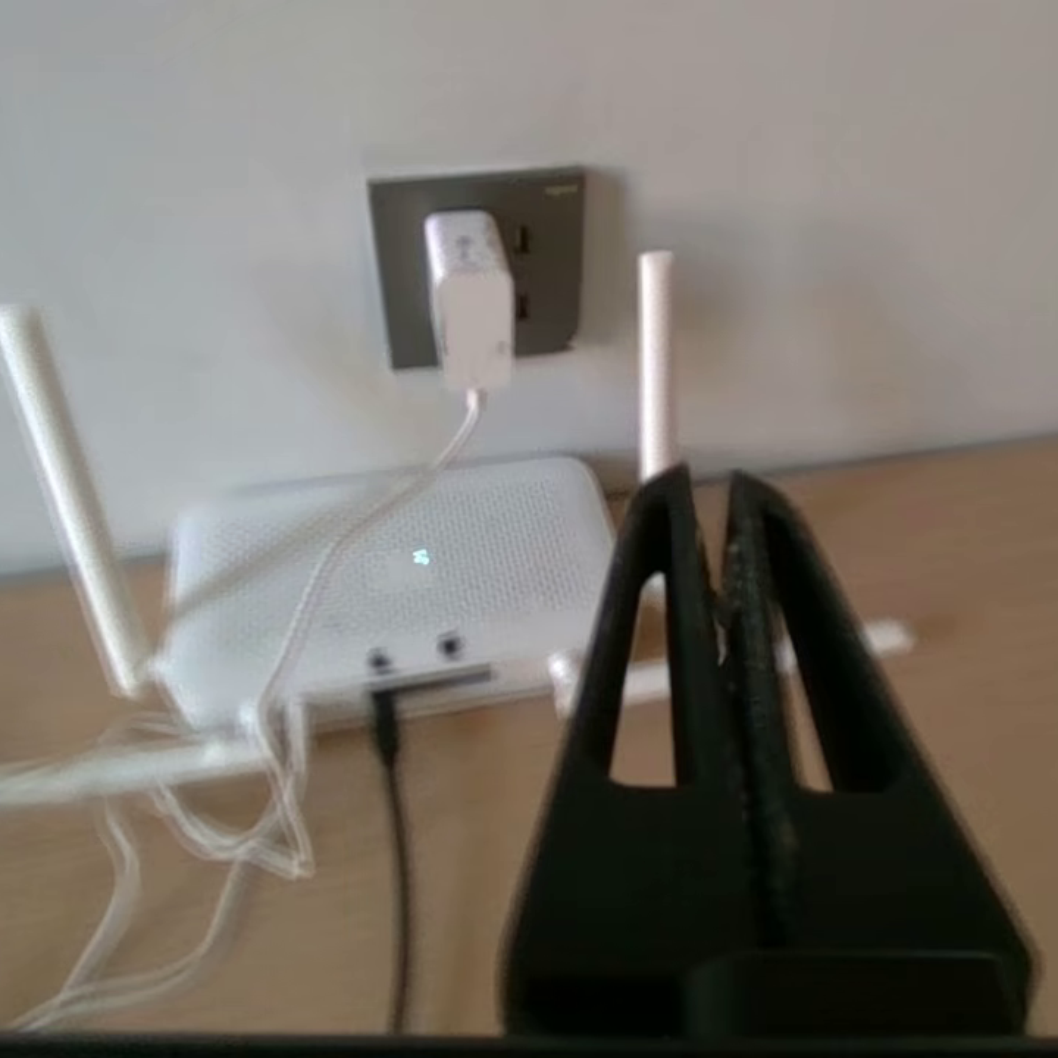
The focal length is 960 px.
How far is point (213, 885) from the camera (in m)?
0.36
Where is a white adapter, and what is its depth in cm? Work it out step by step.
Location: (470, 281)
Edge pixels: (464, 210), (480, 388)
Size in pixels = √((480 − 464)² + (388 − 210)²) = 179 px
Actual size ≈ 6.8 cm
Distance = focal length × actual size ÷ size in pixels = 960 × 6.8 ÷ 179 = 36.5 cm
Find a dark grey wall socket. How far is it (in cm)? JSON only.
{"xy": [529, 200], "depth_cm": 37.9}
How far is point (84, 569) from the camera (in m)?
0.37
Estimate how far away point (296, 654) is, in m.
0.40
